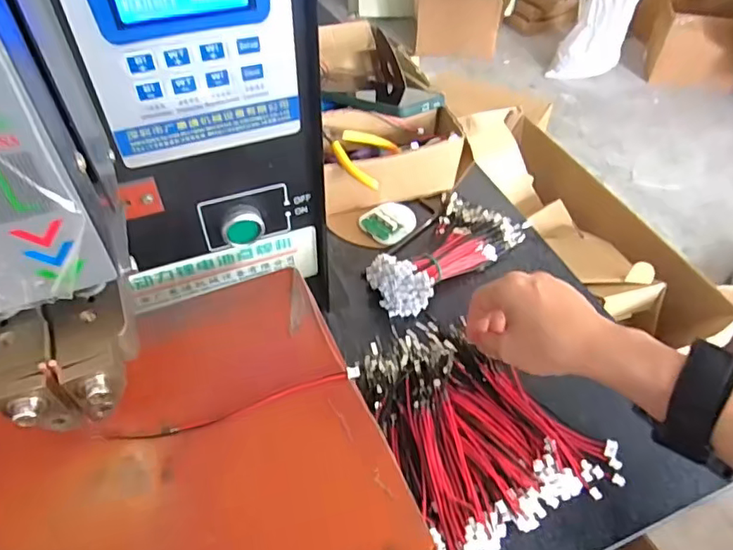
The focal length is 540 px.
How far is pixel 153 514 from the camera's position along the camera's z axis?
0.259m

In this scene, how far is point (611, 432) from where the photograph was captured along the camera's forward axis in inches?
16.59

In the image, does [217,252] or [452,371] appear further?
[452,371]

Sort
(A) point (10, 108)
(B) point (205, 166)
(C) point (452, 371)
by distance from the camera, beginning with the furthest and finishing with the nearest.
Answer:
(C) point (452, 371) → (B) point (205, 166) → (A) point (10, 108)

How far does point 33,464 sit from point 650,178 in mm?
2174

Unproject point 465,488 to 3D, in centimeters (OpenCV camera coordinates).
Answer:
(7.0, 15.1, 38.1)

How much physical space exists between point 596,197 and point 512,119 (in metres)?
0.341

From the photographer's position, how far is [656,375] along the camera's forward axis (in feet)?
1.022

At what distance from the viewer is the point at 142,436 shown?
290mm

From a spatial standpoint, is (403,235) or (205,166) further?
(403,235)

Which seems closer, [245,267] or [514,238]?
[245,267]

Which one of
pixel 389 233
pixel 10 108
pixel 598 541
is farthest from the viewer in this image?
pixel 389 233

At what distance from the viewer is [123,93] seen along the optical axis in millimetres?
281

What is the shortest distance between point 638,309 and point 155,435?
0.923 m

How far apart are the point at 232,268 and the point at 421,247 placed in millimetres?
205

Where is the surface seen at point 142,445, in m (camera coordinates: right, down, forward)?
(-0.119, 0.091, 0.287)

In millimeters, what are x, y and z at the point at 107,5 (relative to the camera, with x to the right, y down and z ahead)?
(-120, -125, 249)

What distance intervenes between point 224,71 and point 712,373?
1.044 feet

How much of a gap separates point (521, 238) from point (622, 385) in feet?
0.883

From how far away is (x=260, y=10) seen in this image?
0.912ft

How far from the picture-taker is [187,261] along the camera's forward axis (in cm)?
38.7

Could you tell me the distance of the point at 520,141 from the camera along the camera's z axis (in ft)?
4.247

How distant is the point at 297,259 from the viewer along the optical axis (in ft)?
1.415
